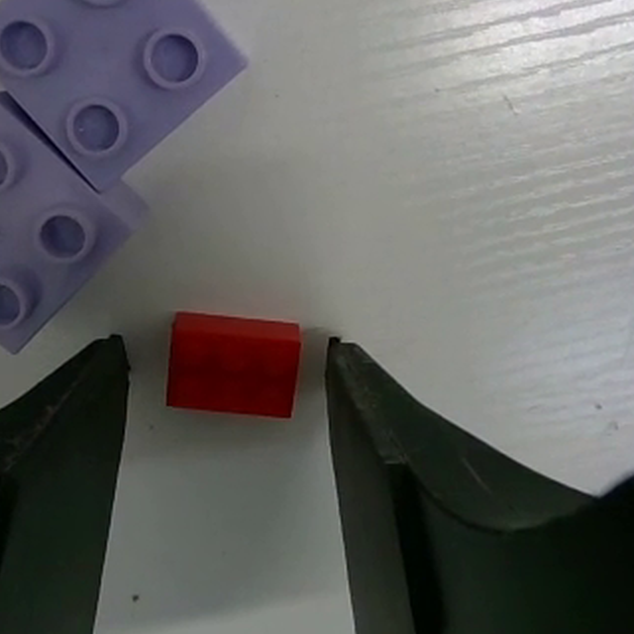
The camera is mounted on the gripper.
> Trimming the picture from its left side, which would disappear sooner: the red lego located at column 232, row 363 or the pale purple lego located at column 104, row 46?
the pale purple lego
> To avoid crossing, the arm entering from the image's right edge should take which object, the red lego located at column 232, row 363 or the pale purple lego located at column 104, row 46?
the red lego
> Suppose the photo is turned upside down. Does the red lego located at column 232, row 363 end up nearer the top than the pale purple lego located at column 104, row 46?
yes
